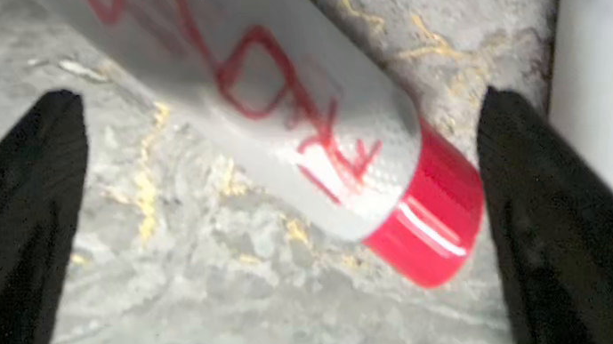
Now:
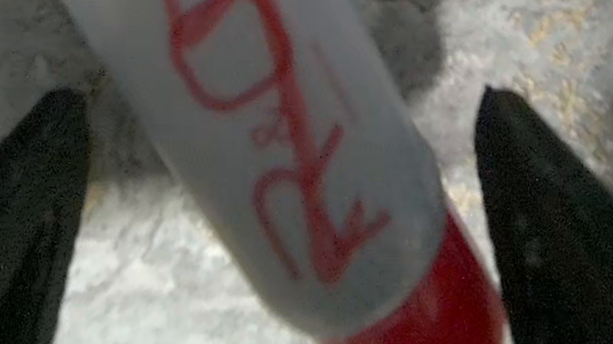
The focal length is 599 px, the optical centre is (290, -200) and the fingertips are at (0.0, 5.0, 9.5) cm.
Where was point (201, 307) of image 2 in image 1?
[227, 310]
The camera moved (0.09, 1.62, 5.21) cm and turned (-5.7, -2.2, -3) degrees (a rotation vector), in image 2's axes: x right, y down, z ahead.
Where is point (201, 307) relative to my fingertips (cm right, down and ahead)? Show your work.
In image 1: (227, 310)
Lens distortion: small, but non-square pixels can throw off triangulation
Depth ≈ 10.7 cm
Right of the camera ≈ -1.6 cm
Down from the camera ≈ 8.5 cm
Offset = (right, down, depth) − fingertips = (-1.6, 8.5, 10.7) − (0.0, 5.0, 9.5) = (-1.6, 3.5, 1.2) cm
Between the fingers? no
